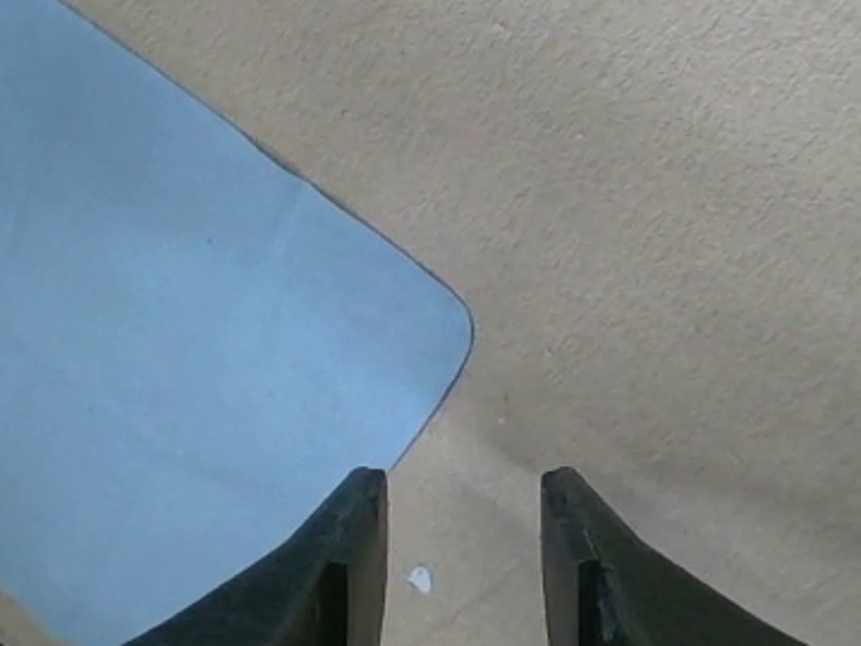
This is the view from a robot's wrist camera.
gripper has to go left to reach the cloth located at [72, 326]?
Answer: yes
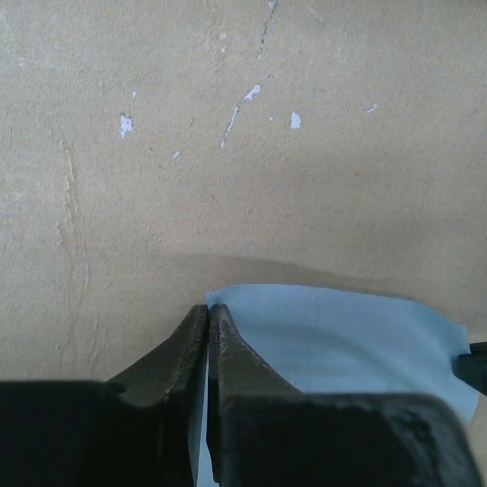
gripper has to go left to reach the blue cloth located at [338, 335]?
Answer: no
